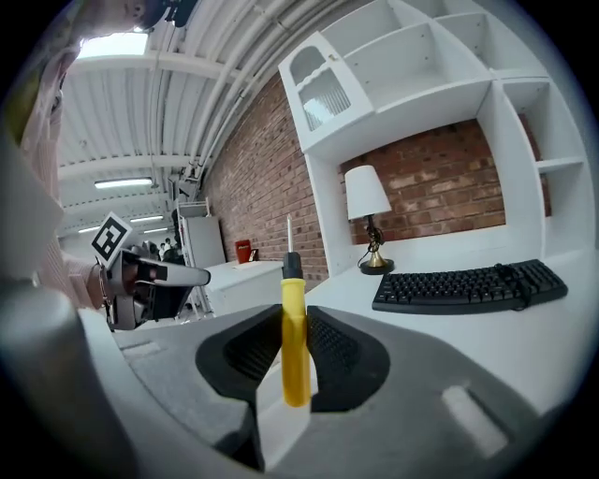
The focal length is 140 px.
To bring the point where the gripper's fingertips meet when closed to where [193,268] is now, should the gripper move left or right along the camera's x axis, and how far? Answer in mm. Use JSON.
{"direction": "left", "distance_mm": 141}

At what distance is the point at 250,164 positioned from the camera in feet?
4.484

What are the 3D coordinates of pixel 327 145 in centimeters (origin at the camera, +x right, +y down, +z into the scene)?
(11.8, -36.0, 48.9)

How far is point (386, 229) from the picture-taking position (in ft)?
2.075

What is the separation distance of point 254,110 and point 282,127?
64.1 centimetres

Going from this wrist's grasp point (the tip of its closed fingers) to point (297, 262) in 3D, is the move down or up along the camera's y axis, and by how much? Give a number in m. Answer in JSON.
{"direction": "up", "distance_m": 0.031}

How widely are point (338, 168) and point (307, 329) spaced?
2.716 feet

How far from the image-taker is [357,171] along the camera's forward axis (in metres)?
0.446

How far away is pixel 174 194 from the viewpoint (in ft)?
9.459

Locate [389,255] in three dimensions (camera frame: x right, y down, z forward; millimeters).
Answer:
(406, 79, 551)

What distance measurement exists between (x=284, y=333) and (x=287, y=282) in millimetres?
43

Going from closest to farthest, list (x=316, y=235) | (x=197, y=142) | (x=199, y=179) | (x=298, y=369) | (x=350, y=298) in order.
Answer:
(x=298, y=369), (x=350, y=298), (x=316, y=235), (x=197, y=142), (x=199, y=179)

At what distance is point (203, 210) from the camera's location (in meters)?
2.580

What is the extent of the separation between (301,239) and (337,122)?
0.766 metres

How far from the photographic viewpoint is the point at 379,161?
588 millimetres

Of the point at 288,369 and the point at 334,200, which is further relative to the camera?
the point at 334,200

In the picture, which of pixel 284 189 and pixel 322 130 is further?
pixel 284 189

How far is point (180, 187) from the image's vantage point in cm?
261.9

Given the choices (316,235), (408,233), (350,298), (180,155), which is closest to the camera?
(350,298)

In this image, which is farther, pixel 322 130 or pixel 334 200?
pixel 334 200

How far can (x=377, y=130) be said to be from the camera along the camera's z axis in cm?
40.3

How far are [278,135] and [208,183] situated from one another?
7.751 ft

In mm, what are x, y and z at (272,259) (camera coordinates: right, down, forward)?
(-230, 210, 1335)

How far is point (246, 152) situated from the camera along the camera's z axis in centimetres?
139.7

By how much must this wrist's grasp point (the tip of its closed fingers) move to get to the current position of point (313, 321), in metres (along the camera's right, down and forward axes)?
(0.019, 0.009, -0.011)

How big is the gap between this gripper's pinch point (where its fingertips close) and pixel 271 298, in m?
0.953

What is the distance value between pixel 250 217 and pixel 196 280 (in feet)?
4.641
